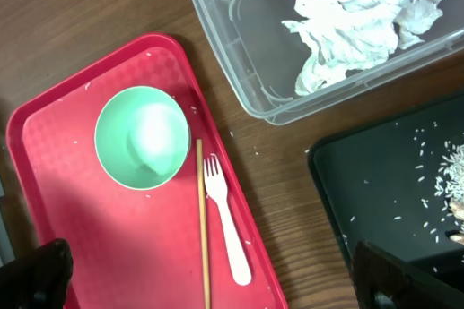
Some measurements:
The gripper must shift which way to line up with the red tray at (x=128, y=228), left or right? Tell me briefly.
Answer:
The red tray at (x=128, y=228)? left.
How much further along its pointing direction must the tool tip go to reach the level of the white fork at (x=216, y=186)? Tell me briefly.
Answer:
The white fork: 9.0 inches.
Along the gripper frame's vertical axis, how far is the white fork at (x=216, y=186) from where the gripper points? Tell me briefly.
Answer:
It's 4.7 inches down.
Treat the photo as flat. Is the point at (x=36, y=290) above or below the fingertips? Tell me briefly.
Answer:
The point at (x=36, y=290) appears below the fingertips in the photo.
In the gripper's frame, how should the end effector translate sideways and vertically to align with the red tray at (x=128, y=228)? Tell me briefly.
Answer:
You'd move 4.4 inches left and 7.6 inches down.
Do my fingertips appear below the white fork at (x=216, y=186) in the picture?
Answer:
Yes.
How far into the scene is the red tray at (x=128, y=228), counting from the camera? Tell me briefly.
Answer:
Close to 15.4 inches.
